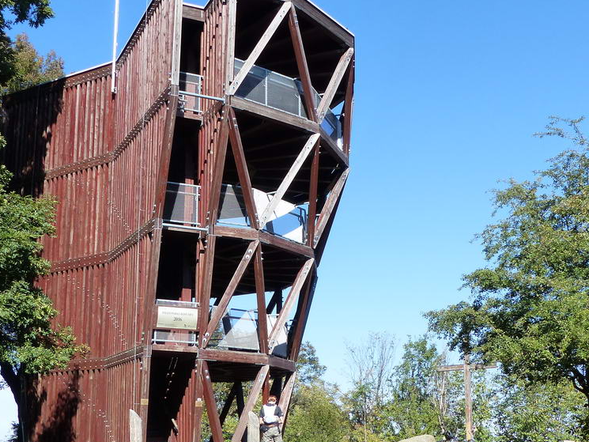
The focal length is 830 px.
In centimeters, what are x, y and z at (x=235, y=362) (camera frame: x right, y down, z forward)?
(-192, 456, 2669)

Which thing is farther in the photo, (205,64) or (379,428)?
(379,428)

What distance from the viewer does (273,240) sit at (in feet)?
88.9

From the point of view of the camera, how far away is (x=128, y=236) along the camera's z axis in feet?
91.3

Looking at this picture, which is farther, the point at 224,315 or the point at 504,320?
the point at 224,315

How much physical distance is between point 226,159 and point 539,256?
12.7 metres

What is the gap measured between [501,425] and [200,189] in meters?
36.5

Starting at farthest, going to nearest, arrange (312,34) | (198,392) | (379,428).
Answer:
1. (379,428)
2. (312,34)
3. (198,392)

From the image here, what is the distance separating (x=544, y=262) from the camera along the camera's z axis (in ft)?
66.5

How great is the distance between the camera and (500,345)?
781 inches

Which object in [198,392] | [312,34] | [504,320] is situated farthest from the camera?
[312,34]

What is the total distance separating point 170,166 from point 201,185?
3.09 metres

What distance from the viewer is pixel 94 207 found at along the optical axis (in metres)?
31.4

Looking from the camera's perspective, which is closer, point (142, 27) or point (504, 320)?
point (504, 320)

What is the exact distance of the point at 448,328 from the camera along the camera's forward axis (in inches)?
871

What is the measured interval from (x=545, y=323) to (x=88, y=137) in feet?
67.5

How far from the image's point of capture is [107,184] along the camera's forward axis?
1235 inches

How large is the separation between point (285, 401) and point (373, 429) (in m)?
31.8

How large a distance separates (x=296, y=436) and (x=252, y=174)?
26852 millimetres

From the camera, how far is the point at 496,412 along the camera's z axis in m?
56.4

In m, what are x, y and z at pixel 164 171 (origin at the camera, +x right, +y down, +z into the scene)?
(-3.99, -1.53, 25.31)

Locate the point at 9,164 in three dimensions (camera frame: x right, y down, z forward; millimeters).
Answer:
(-12211, -2442, 35040)

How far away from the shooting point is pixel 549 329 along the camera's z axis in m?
18.7
